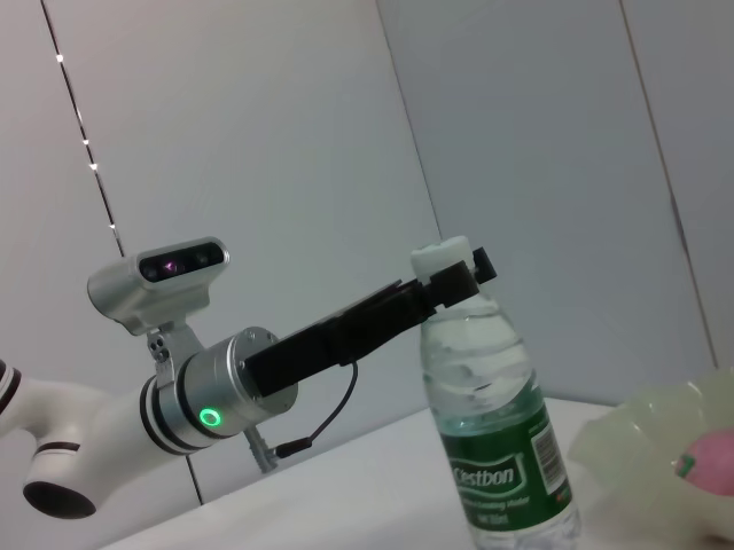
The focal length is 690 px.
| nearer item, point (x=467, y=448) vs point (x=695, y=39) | Point (x=467, y=448) |
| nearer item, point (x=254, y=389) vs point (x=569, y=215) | Point (x=254, y=389) |
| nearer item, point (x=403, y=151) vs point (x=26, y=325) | Point (x=26, y=325) |
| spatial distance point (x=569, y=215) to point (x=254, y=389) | 0.414 m |
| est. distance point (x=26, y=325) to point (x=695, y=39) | 0.681 m |
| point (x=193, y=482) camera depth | 0.809 m |
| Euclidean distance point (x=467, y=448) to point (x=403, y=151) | 0.601 m |
